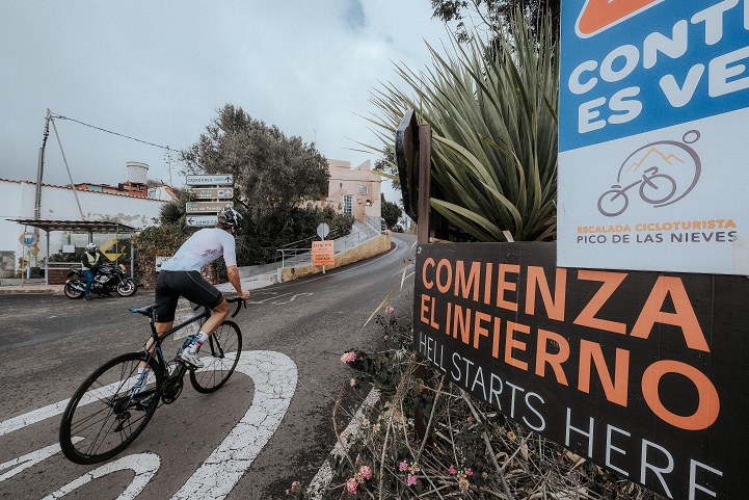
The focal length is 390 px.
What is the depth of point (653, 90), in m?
1.419
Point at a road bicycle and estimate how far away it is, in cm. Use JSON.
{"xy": [130, 408], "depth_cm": 261.6}
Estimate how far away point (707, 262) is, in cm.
135.8
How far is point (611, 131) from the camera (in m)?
1.478
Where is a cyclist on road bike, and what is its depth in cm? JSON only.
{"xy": [196, 286], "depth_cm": 289.7}
